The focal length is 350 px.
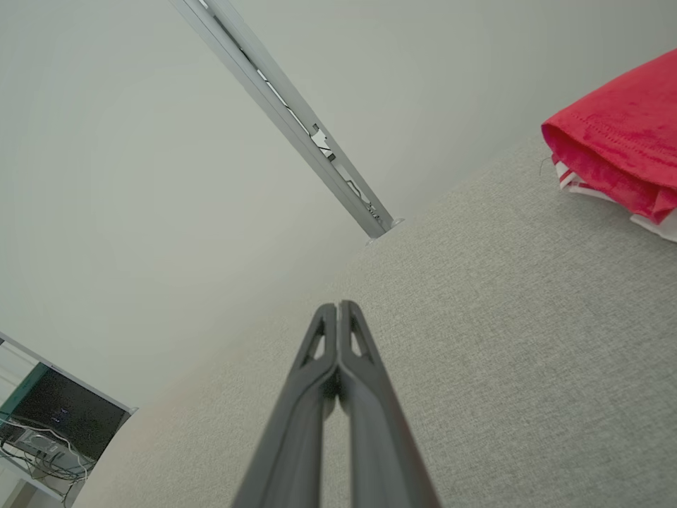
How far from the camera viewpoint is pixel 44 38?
0.62 metres

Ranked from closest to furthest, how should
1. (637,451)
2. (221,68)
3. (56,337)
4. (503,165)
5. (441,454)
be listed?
(637,451) < (441,454) < (503,165) < (221,68) < (56,337)

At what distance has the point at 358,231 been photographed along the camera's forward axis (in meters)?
0.80

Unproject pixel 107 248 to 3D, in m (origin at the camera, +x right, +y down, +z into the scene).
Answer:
(-0.557, -0.015, 0.825)

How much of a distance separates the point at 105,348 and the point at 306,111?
0.88m

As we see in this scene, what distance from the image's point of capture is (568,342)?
20.0 centimetres

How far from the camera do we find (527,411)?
187 mm

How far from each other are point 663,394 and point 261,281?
31.16 inches

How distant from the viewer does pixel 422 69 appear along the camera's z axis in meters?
0.65

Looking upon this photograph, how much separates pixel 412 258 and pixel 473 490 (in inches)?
9.21

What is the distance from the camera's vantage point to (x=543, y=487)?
0.16 metres

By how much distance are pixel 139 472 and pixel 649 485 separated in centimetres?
52.9

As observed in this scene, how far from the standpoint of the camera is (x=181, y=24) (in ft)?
2.04

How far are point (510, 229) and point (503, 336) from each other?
4.51 inches

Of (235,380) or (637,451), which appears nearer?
(637,451)

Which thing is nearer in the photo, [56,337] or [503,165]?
[503,165]

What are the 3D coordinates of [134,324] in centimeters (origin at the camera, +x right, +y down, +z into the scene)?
(-56.4, 19.4, 93.4)

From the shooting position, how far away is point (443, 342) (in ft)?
0.85

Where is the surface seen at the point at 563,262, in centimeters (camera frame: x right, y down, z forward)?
(15.7, 0.6, 24.4)

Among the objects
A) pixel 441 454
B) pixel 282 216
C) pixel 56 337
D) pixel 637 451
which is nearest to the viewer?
pixel 637 451

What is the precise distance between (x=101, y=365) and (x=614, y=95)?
1265 millimetres

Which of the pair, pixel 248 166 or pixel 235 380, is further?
pixel 248 166

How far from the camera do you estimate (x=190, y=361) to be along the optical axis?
994 mm
